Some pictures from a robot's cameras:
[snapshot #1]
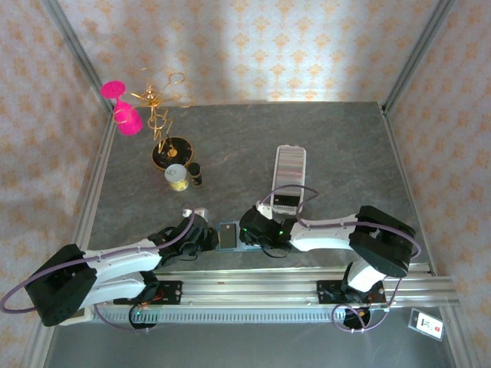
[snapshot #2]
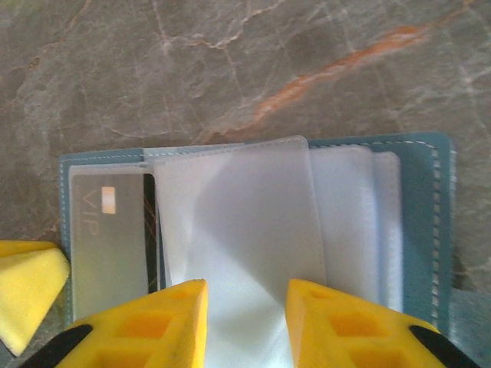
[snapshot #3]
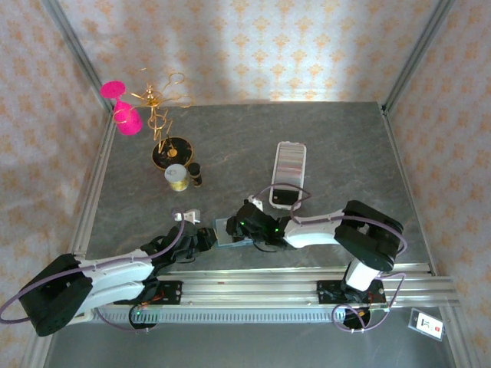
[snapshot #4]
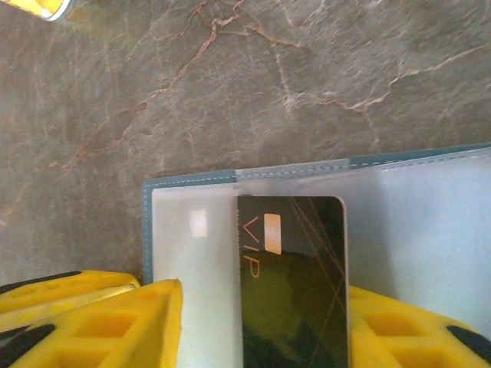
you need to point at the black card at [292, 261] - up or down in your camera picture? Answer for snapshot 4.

Up.

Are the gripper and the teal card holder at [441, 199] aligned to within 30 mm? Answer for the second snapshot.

No

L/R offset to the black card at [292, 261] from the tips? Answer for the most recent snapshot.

Roughly 10 mm to the right for the black card at [292, 261].

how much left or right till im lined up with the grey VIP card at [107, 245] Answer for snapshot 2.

It's 59 mm to the left.

